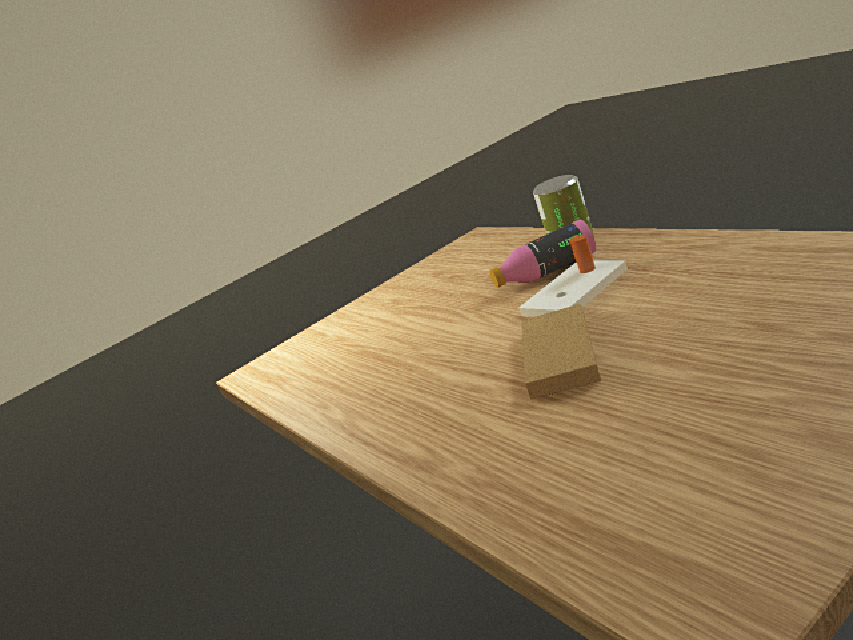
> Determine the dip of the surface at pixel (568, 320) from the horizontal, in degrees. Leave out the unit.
0
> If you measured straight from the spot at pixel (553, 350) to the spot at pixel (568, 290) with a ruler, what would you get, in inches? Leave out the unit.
7.2
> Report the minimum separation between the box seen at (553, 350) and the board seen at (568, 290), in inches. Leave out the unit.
0.3
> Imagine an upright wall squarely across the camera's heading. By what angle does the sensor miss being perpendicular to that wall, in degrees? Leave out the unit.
69
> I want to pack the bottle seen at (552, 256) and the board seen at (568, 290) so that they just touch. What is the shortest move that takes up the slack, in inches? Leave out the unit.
0.6
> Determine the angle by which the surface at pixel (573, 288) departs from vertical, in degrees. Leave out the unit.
89
